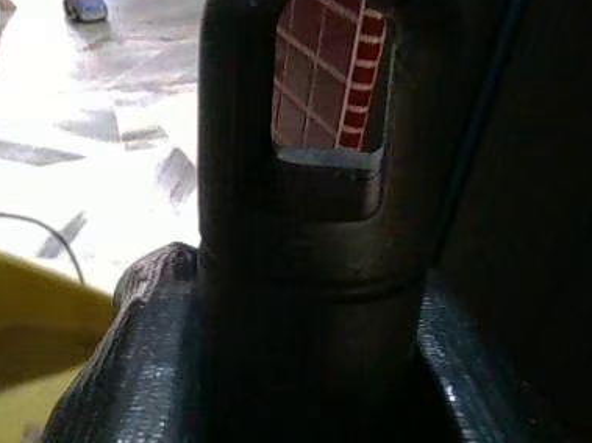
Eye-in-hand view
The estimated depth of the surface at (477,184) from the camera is 62 centimetres.
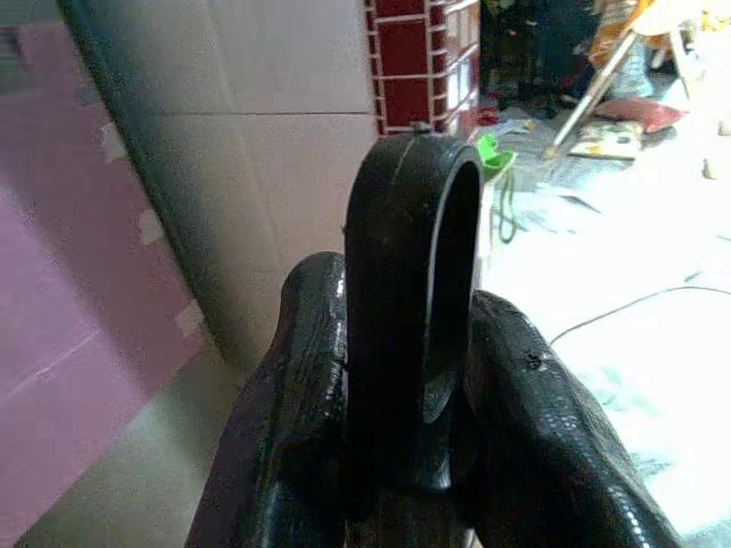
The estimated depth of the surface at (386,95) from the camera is 46 centimetres.
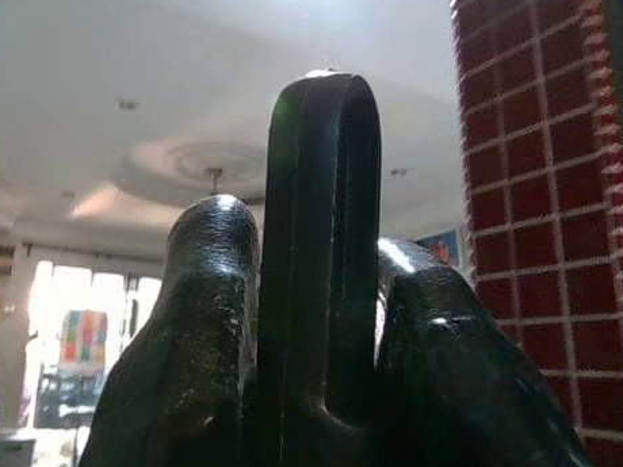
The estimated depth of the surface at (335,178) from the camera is 7 centimetres.
